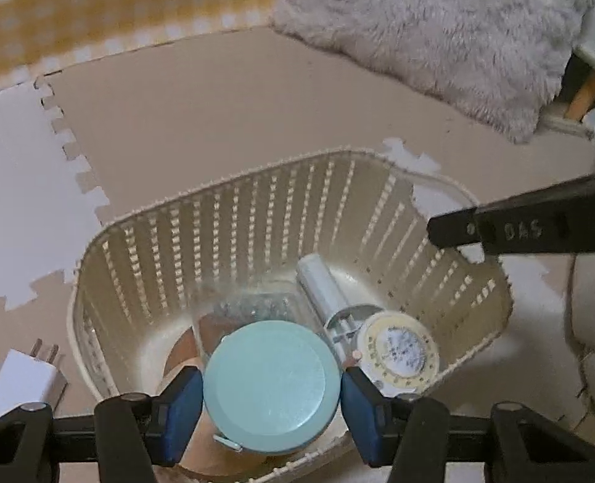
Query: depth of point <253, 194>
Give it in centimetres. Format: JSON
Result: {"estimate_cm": 24.6}
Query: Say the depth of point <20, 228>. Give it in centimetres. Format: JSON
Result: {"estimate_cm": 30.5}
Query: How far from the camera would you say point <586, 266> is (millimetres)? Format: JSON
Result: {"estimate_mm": 325}
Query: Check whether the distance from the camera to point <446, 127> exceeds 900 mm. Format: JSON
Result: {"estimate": false}
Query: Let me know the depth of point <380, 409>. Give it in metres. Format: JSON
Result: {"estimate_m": 0.107}
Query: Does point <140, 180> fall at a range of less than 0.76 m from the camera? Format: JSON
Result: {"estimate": true}
